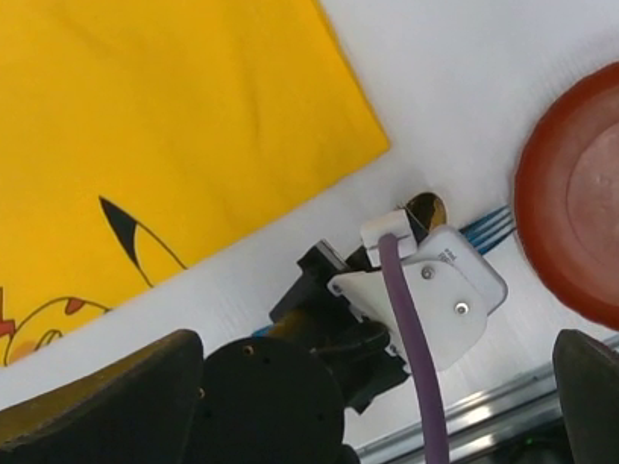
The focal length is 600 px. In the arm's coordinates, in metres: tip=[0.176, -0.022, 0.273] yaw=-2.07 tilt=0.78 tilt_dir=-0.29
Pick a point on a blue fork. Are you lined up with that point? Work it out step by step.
Blue fork: at (486, 232)
Spot straight below the gripper: (425, 278)
Gap right in the image ≈ 0.020 m
Gap up in the image ≈ 0.007 m
Image right, in the arm's axes = (cos(yaw), sin(yaw)) = (cos(-2.07), sin(-2.07)) = (-0.479, -0.878)
Image up, in the arm's axes = (-sin(yaw), cos(yaw)) = (0.878, -0.479)
Move = gap right × image right + gap up × image up = 0.020 × (-0.479, -0.878) + 0.007 × (0.878, -0.479) = (-0.003, -0.021) m
New position = tip + move = (0.176, -0.022) + (-0.003, -0.021) = (0.173, -0.043) m
Distance to move = √((-0.003)² + (-0.021)²) = 0.021 m
Lined up (within 0.02 m)? 0.021 ≥ 0.02, so no
